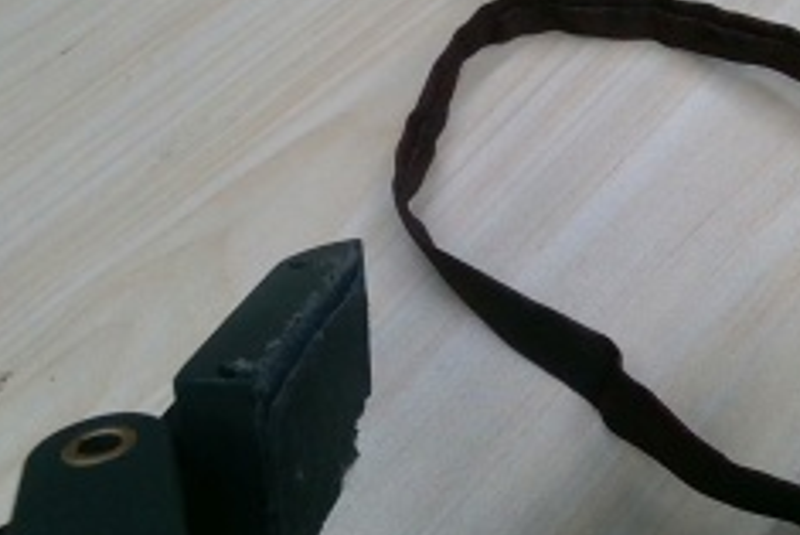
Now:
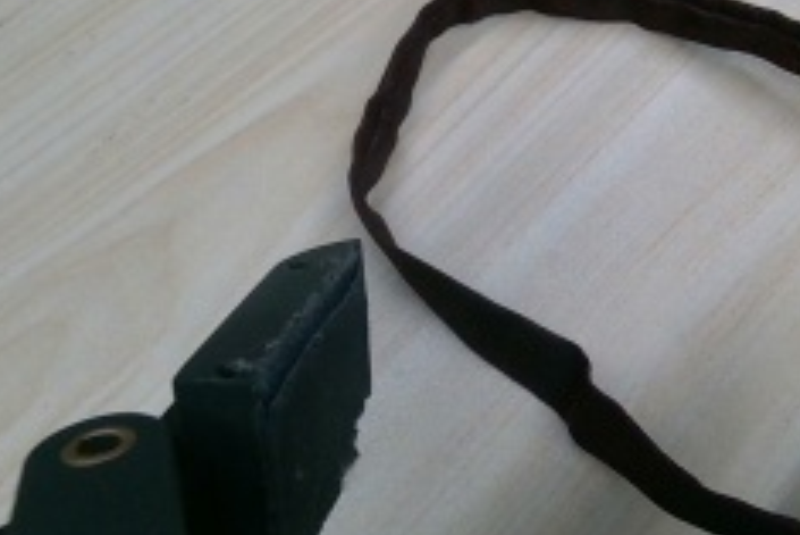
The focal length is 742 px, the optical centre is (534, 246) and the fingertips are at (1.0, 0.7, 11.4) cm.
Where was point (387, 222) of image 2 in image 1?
[427, 228]
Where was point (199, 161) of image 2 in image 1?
[250, 175]
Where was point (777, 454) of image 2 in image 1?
out of view
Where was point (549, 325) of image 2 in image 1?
[582, 320]
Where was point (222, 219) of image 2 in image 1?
[274, 228]
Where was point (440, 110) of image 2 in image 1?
[475, 124]
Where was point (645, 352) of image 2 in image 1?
[673, 345]
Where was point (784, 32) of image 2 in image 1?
[798, 46]
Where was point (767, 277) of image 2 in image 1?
[786, 275]
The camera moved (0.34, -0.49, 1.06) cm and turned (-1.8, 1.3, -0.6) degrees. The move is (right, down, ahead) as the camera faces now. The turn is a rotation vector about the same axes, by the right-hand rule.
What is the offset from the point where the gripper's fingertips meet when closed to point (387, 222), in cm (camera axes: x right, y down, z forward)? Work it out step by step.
Same point in image 1: (427, 228)
Lens distortion: small
With the camera's turn undone = (427, 228) rotated by (1.8, -1.3, 0.6) degrees = (410, 203)
Shift in x = 410 − 387 = 23 px
Pixels from centre = 410 − 534 = -124 px
Depth = (focal length × move right − pixels from centre × move ahead) ÷ shift = (742 × 0.34 − (-124) × 1.06) ÷ 23 = (252.28 − (-131.44)) ÷ 23 = 383.72 ÷ 23 = 16.7 cm
Right of the camera = (x − centre x) × depth ÷ focal length = (387 − 534) × 16.7 ÷ 742 = -3.3 cm
Down from the camera = (y − centre y) × depth ÷ focal length = (222 − 246) × 16.7 ÷ 742 = -0.5 cm
Offset = (right, down, depth) − fingertips = (-3.3, -0.5, 16.7) − (1.0, 0.7, 11.4) = (-4.3, -1.2, 5.3) cm
Is that point where the fingertips would close? no
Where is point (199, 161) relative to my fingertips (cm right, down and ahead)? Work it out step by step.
Same point in image 1: (250, 175)
Lens distortion: small
With the camera's turn undone = (250, 175) rotated by (1.8, -1.3, 0.6) degrees = (230, 148)
Shift in x = 230 − 199 = 31 px
Pixels from centre = 230 − 534 = -304 px
Depth = (focal length × move right − pixels from centre × move ahead) ÷ shift = (742 × 0.34 − (-304) × 1.06) ÷ 31 = (252.28 − (-322.24)) ÷ 31 = 574.52 ÷ 31 = 18.5 cm
Right of the camera = (x − centre x) × depth ÷ focal length = (199 − 534) × 18.5 ÷ 742 = -8.4 cm
Down from the camera = (y − centre y) × depth ÷ focal length = (161 − 246) × 18.5 ÷ 742 = -2.1 cm
Offset = (right, down, depth) − fingertips = (-8.4, -2.1, 18.5) − (1.0, 0.7, 11.4) = (-9.4, -2.8, 7.1) cm
Is that point where the fingertips would close? no
